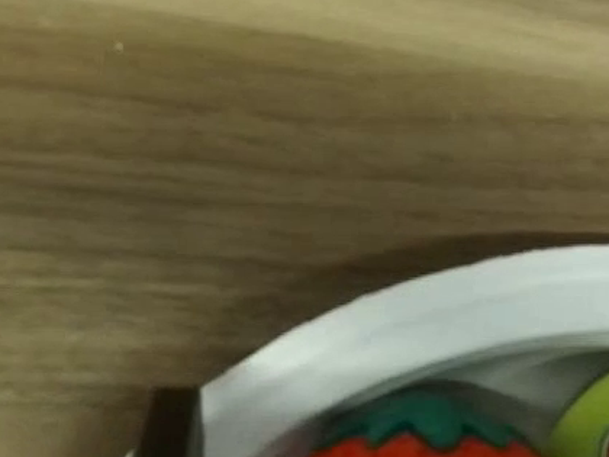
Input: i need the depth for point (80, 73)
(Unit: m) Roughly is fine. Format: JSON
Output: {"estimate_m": 0.18}
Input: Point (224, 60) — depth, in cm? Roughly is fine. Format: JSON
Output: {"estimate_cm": 18}
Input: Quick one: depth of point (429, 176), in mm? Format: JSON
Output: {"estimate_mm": 191}
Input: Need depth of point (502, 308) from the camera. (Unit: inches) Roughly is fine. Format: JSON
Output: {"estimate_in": 7}
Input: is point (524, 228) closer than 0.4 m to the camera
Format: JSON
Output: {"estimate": true}
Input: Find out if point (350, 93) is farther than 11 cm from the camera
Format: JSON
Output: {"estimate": true}
